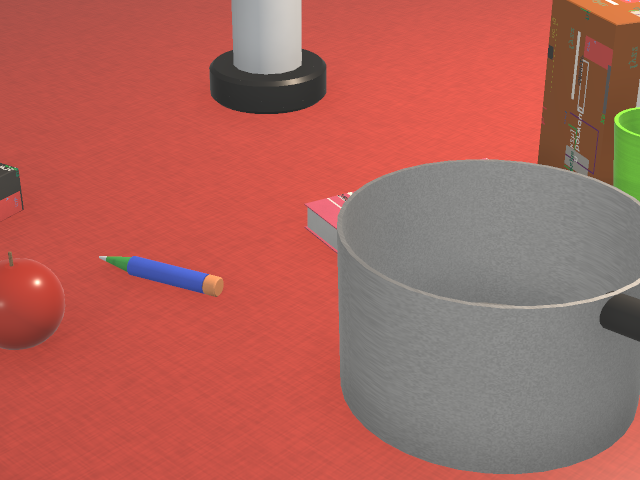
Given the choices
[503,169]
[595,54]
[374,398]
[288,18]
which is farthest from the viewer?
[288,18]

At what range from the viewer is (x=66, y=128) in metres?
1.17

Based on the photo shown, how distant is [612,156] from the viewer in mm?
983

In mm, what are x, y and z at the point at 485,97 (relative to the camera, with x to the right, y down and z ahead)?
(174, -150, 1241)

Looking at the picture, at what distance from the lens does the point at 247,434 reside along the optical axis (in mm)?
728

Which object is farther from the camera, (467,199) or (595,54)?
(595,54)

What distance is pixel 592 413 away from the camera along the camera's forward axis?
0.69 meters

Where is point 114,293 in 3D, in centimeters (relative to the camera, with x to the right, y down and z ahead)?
(-15.3, 4.0, 88.0)

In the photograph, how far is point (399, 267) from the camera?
0.83 meters

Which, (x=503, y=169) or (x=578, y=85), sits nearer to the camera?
(x=503, y=169)

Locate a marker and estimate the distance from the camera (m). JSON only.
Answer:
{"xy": [168, 274], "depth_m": 0.882}

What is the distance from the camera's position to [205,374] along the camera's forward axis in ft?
2.58

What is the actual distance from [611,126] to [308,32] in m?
0.56

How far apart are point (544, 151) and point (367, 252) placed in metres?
0.33

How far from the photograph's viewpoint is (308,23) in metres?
1.47

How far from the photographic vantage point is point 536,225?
82.3cm

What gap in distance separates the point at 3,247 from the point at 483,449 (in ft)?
1.47

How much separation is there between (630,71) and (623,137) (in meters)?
0.08
